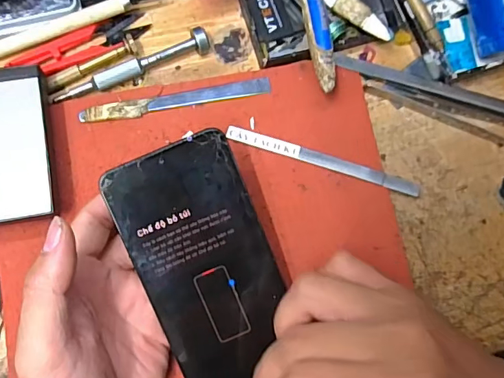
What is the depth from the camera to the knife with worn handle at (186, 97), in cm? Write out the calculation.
Opposite edges: (79, 119), (271, 85)
True size across the line of sight ≈ 13.0 cm
Size in pixels = √((271 - 79)² + (119 - 85)²) = 195 px
Focal length ≈ 460 px
Distance from the camera = focal length × true size / size in pixels = 460 × 13.0 / 195 = 30.7 cm
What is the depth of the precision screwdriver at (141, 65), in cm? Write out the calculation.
Opposite edges: (57, 102), (207, 35)
True size across the line of sight ≈ 11.1 cm
Size in pixels = √((207 - 57)² + (102 - 35)²) = 164 px
Distance from the camera = focal length × true size / size in pixels = 460 × 11.1 / 164 = 31.1 cm
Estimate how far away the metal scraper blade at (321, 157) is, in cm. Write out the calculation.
Opposite edges: (226, 130), (419, 192)
True size across the line of sight ≈ 13.3 cm
Size in pixels = √((419 - 226)² + (192 - 130)²) = 203 px
Distance from the camera = focal length × true size / size in pixels = 460 × 13.3 / 203 = 30.1 cm
